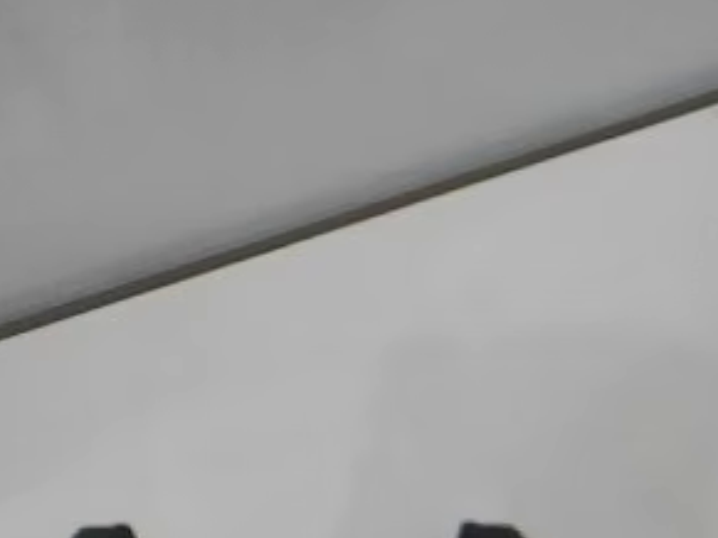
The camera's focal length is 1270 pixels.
<question>Say the depth of point <272, 208>. Reply in plain English.</question>
<answer>Point <272, 208> is at a depth of 31.9 centimeters.</answer>
<question>What distance is point <203, 154> from the camera at? Reply in plain English.</question>
<answer>The estimated depth of point <203, 154> from the camera is 28.3 centimeters.</answer>
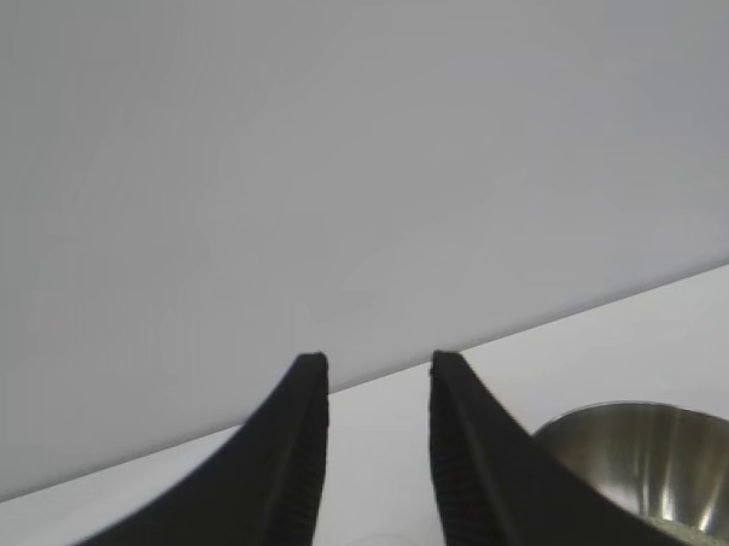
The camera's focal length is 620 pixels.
<question>Say the depth of point <680, 56>. Reply in plain English.</question>
<answer>Point <680, 56> is at a depth of 58.8 centimeters.</answer>
<question>What distance is point <375, 34> from the camera at? Reply in plain English.</question>
<answer>The estimated depth of point <375, 34> from the camera is 49.5 centimeters.</answer>
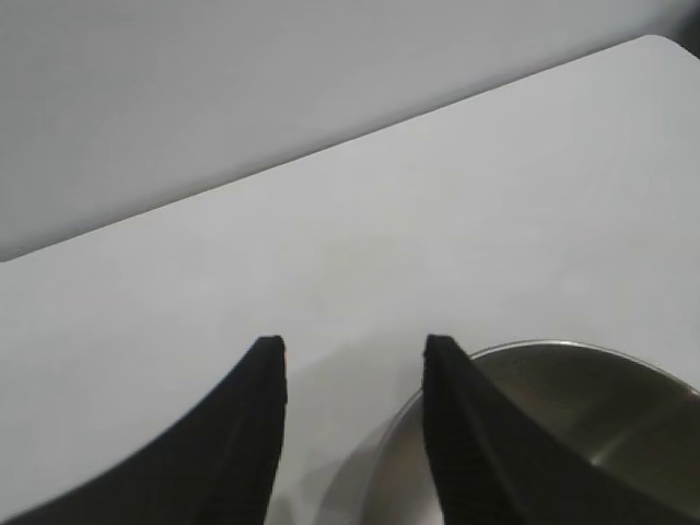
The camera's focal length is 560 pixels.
<question>Say the depth of point <498, 496>. Reply in plain English.</question>
<answer>Point <498, 496> is at a depth of 7.2 centimeters.</answer>
<question>What distance is point <59, 266> from the camera at? Reply in plain English.</question>
<answer>The estimated depth of point <59, 266> from the camera is 37.5 centimeters.</answer>
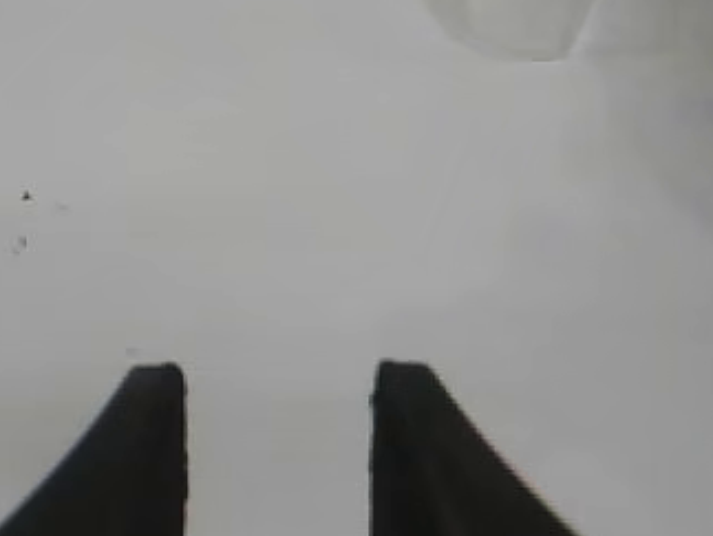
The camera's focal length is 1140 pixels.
<question>Say the depth of point <257, 84>. Reply in plain English.</question>
<answer>Point <257, 84> is at a depth of 45.2 centimeters.</answer>
<question>What distance is point <360, 283> from the camera at? Reply in plain English.</question>
<answer>The estimated depth of point <360, 283> from the camera is 40.4 centimeters.</answer>
